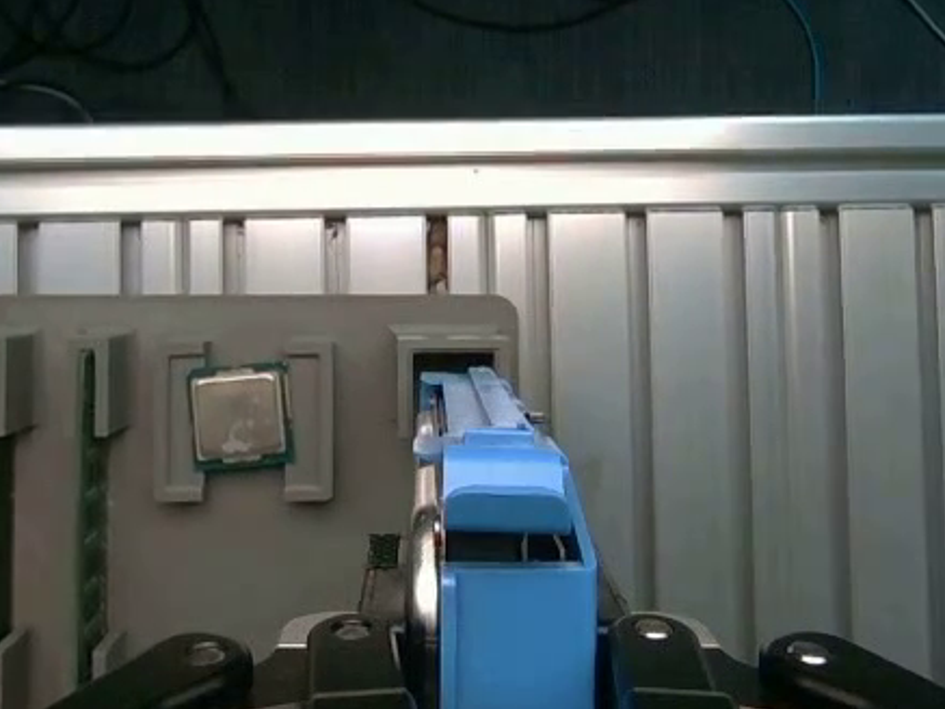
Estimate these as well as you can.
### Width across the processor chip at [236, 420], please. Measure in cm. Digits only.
3.6

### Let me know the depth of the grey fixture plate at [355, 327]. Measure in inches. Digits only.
12.9

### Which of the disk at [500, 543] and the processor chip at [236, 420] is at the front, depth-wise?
disk

